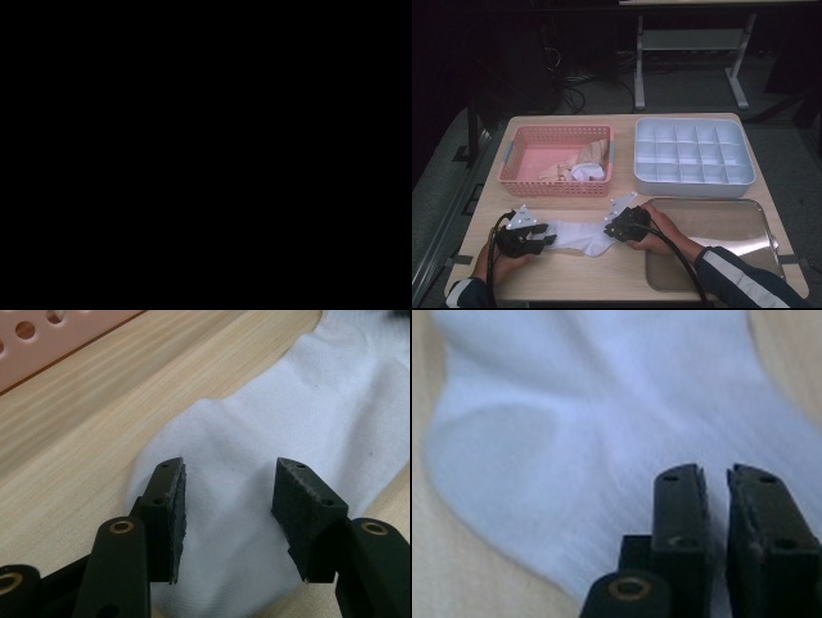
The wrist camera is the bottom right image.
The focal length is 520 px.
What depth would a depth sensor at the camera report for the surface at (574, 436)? ~10.8 centimeters
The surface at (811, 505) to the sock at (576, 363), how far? ~6.0 centimeters
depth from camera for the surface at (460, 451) ~10.9 centimeters
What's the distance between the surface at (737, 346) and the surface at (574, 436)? ~4.8 centimeters
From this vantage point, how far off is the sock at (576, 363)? ~11.8 centimeters
